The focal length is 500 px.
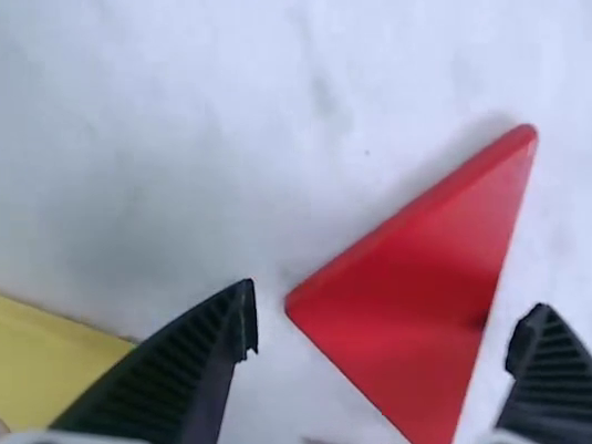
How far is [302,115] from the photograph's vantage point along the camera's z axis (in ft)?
0.36

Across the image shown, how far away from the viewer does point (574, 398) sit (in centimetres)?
8.8

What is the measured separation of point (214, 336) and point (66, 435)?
35 mm

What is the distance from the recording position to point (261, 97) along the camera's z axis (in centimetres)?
10.9

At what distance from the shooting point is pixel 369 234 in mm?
120

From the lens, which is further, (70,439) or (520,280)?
(520,280)

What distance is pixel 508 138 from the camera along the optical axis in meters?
0.11

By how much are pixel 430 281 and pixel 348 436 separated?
62 mm

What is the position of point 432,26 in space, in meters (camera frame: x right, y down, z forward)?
(0.027, -0.039, 0.101)

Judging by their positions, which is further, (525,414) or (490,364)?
(490,364)

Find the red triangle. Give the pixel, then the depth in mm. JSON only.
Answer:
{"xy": [426, 299], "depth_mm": 118}

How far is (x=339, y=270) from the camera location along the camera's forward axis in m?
0.12

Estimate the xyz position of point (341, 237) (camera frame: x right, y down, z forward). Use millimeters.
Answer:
(11, 4, 122)

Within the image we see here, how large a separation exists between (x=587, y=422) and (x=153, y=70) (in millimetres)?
105

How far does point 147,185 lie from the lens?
0.12 m

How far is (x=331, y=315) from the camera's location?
121 millimetres

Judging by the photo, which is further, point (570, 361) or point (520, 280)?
point (520, 280)

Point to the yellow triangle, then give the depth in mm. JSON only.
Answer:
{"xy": [0, 353], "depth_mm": 129}

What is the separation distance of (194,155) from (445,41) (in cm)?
5.9
